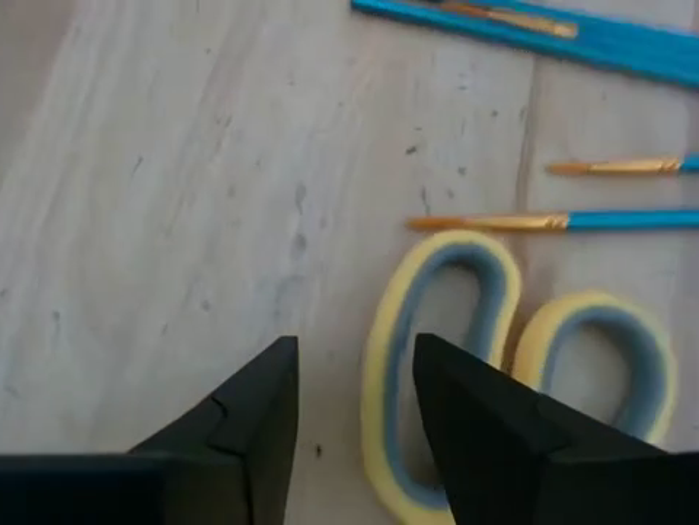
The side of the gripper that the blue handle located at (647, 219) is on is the right.
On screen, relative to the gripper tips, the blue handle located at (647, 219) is higher.
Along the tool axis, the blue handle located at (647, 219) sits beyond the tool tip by 1in.
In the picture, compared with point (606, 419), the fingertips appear higher.
